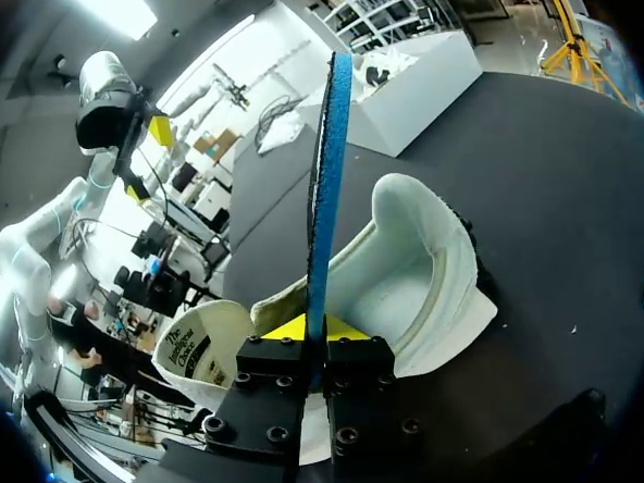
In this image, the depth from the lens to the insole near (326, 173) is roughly 7.1cm.
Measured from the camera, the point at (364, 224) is 27.9cm away.
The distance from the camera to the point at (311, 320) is 9.1cm.
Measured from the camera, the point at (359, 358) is 7.5cm away.
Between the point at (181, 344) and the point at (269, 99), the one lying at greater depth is the point at (269, 99).
